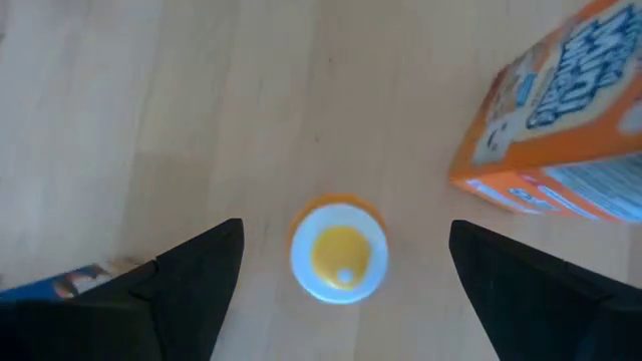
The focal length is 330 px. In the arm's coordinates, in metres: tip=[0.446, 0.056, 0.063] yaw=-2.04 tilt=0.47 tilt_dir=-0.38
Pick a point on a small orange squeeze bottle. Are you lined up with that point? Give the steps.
Small orange squeeze bottle: pixel (339, 250)
Going straight down, the gripper lands at: (351, 233)
Gap right in the image ≈ -0.004 m
Gap up in the image ≈ -0.003 m
Image right, in the arm's axes = (cos(yaw), sin(yaw)) = (cos(-2.04), sin(-2.04)) = (-0.452, -0.892)
Image up, in the arm's axes = (-sin(yaw), cos(yaw)) = (0.892, -0.452)
Move = gap right × image right + gap up × image up = -0.004 × (-0.452, -0.892) + (-0.003) × (0.892, -0.452) = (-0.001, 0.005) m
New position = tip + move = (0.446, 0.056) + (-0.001, 0.005) = (0.445, 0.061) m
Distance to move = √((-0.001)² + 0.005²) = 0.005 m
Lined up (within 0.02 m)? 0.005 < 0.02, so yes
